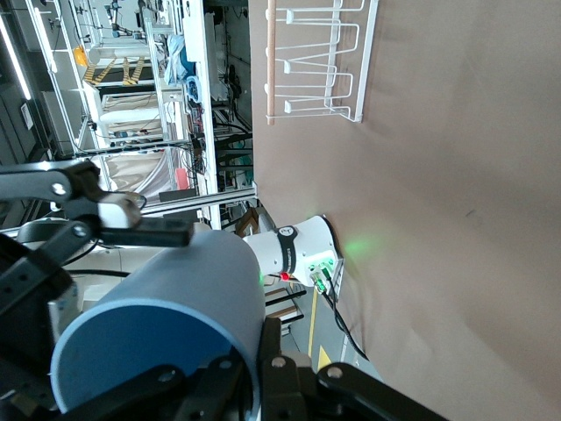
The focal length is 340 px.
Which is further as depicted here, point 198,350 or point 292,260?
point 292,260

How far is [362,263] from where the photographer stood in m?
0.81

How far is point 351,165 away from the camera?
77.7 centimetres

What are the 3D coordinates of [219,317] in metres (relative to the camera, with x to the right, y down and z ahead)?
(-0.022, 0.036, 0.116)

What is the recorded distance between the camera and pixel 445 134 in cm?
51.1

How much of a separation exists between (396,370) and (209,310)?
0.76 m

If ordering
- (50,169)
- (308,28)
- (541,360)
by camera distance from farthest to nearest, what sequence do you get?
1. (308,28)
2. (541,360)
3. (50,169)

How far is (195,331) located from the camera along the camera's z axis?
19.4 centimetres

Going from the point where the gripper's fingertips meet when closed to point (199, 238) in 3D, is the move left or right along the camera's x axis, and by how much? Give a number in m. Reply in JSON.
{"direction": "left", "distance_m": 0.032}

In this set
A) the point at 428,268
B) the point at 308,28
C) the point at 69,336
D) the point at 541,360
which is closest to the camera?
the point at 69,336

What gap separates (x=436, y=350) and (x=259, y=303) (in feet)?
1.93

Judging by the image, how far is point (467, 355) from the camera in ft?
1.79

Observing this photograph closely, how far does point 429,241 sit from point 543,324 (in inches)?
7.89

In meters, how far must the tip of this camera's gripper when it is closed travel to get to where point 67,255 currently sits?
0.12

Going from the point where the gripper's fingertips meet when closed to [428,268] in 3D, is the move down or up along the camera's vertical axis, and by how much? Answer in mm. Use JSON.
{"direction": "down", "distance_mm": 41}

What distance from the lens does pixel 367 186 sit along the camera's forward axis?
730 millimetres

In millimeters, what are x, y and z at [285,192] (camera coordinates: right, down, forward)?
(9, -70, 1230)

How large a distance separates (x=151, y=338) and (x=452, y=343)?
558 millimetres

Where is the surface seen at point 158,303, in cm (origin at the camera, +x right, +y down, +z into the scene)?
(-4.1, 3.0, 11.1)

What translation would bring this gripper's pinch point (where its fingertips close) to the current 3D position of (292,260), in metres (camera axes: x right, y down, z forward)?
(0.035, 0.066, 0.707)

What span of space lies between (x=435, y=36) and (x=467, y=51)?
0.07m

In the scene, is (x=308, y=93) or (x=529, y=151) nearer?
(x=529, y=151)

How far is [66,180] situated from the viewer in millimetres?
173

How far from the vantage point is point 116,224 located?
0.17 m

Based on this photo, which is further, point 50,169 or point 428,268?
point 428,268

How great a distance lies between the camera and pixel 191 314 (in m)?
0.11

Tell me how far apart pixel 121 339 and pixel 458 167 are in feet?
1.63
